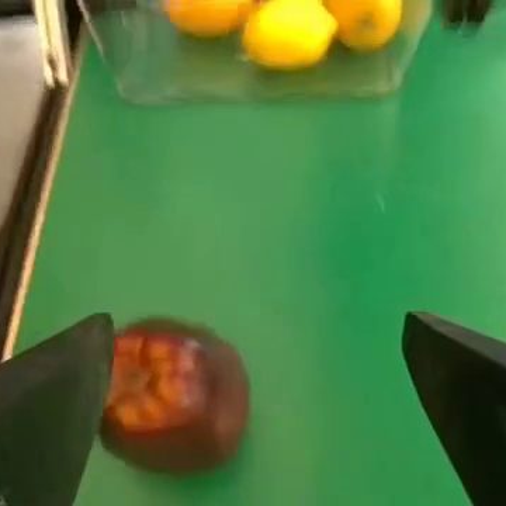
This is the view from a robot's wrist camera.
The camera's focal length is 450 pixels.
If I want the fingers aimed exactly at the apple at 173,394, how do I shift them without going forward?

left 0.029m; down 0.047m

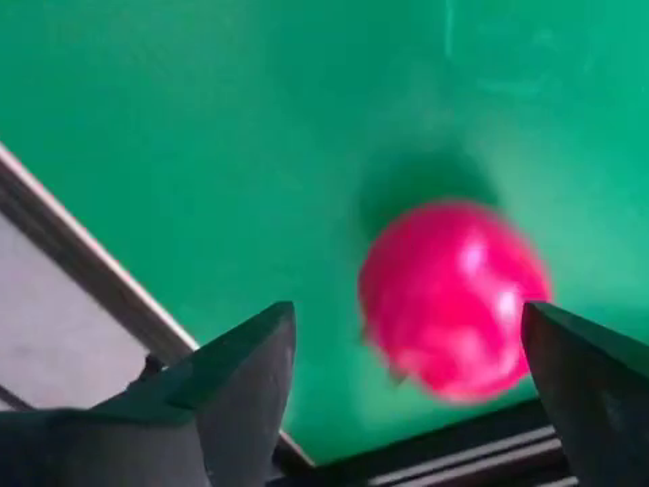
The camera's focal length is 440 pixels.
If I want the fingers aimed exactly at the small red fruit at 449,318, how do I shift them without going forward?

right 0.013m; down 0.018m

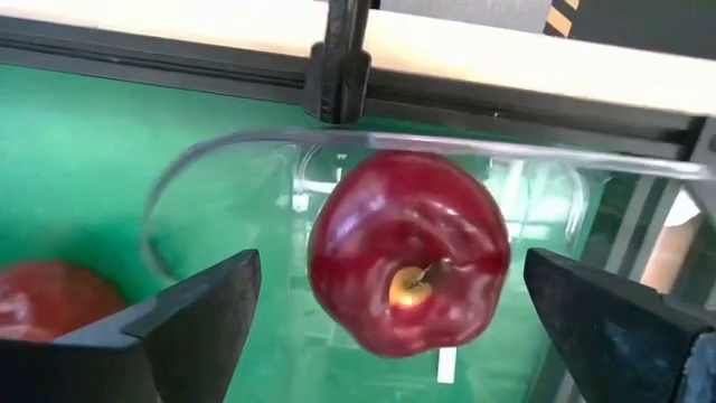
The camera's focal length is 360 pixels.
If I want the fingers aimed exactly at the dark red apple, how do I shift them without going forward?

right 0.002m; down 0.004m

